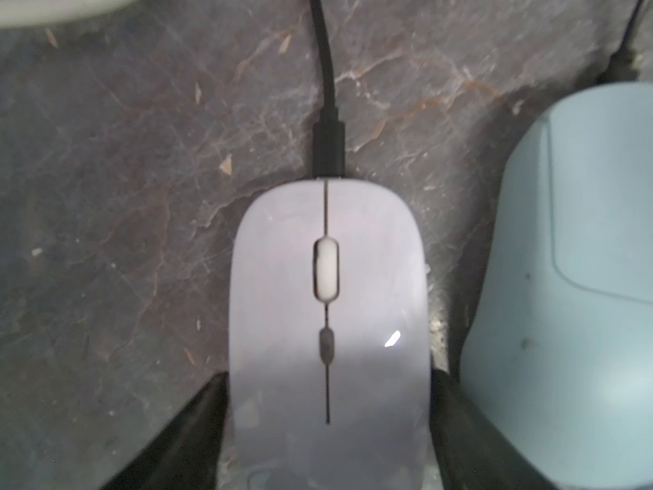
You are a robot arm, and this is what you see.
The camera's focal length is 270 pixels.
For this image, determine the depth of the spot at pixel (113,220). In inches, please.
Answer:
It's about 3.7 in away.
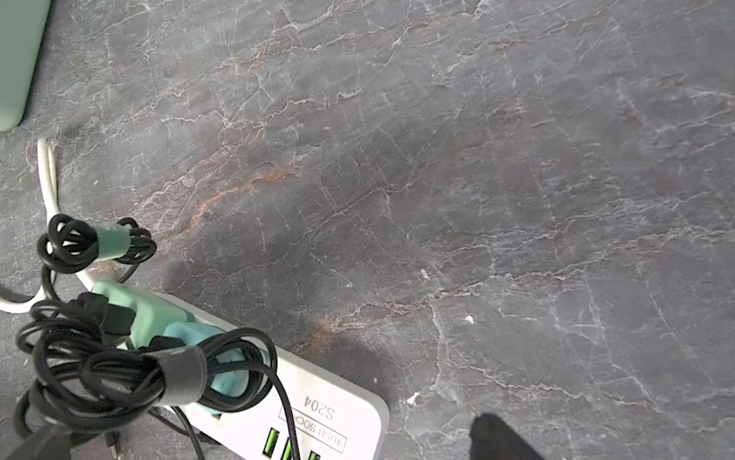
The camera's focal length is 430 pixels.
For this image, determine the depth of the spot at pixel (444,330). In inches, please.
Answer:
It's about 9.6 in away.
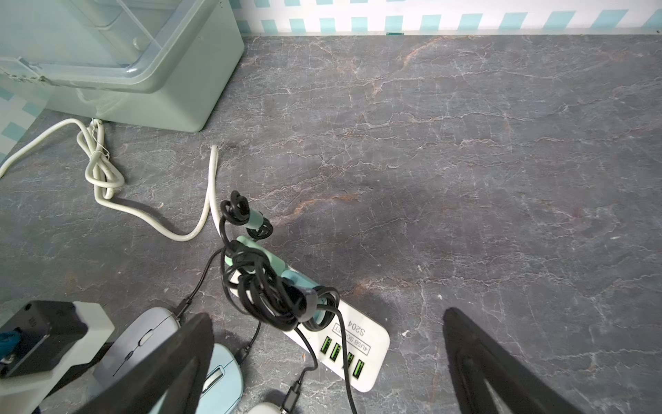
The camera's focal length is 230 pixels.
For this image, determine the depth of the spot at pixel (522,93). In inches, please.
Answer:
It's about 12.1 in away.
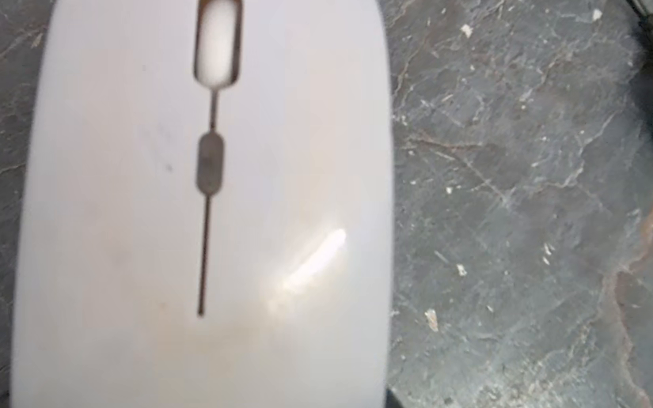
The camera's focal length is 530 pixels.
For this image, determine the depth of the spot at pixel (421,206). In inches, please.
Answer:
It's about 7.8 in away.
